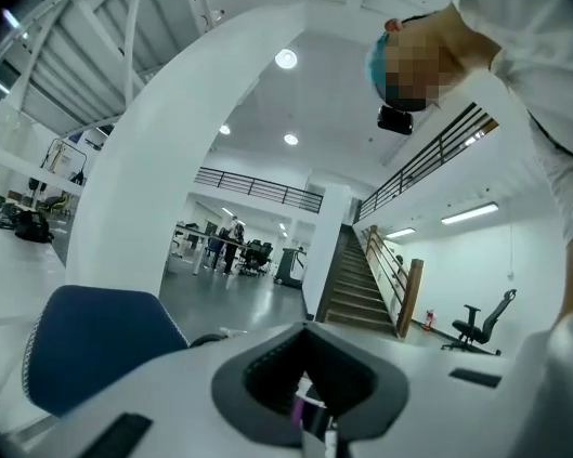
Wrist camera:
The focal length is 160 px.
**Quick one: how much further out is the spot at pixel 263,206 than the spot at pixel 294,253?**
About 197 cm.

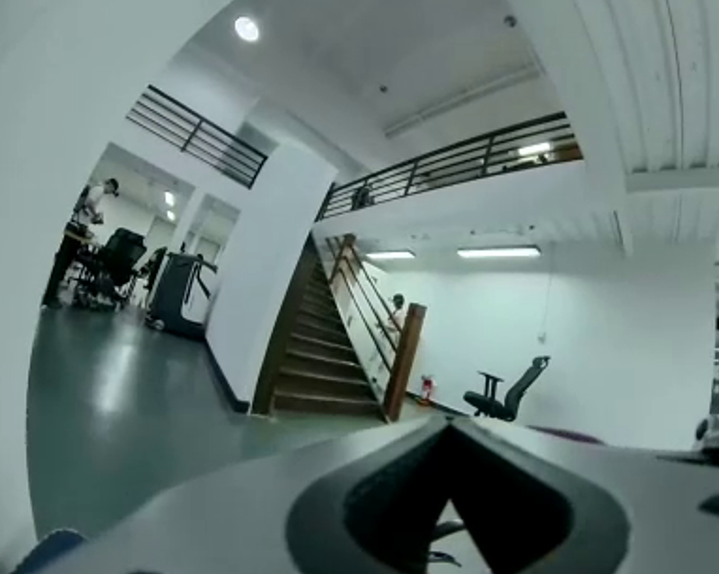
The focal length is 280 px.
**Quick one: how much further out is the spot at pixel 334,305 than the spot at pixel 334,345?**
About 75 cm.

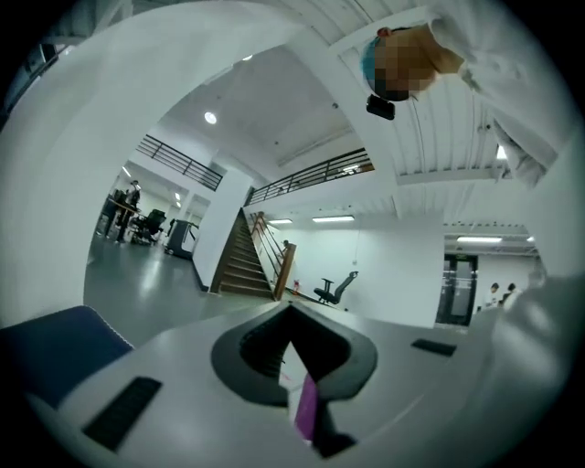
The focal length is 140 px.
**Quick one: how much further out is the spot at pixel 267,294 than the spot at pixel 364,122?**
About 148 cm.

